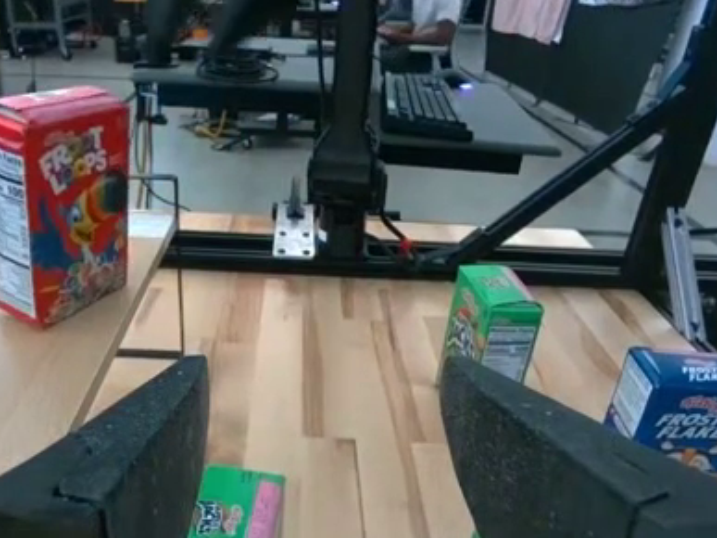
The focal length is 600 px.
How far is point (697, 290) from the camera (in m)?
0.64
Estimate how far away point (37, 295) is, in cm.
33.3
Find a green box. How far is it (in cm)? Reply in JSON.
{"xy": [495, 318], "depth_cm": 43.8}
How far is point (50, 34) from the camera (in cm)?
579.7
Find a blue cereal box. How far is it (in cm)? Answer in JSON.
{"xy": [693, 397], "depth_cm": 36.2}
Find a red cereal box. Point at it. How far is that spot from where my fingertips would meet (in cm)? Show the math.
Where the fingertips would meet: pixel (327, 381), depth ≈ 11.0 cm
Red cereal box: pixel (50, 134), depth ≈ 30.1 cm
Ahead = object depth - fingertip depth = 30.1 - 11.0 = 19.1 cm
Right of the fingertips ≈ -12.1 cm
Down from the fingertips ≈ -9.0 cm
Straight-line distance = sqrt(ahead^2 + right^2 + down^2) = sqrt(19.1^2 + (-12.1)^2 + (-9.0)^2) = 24.3 cm
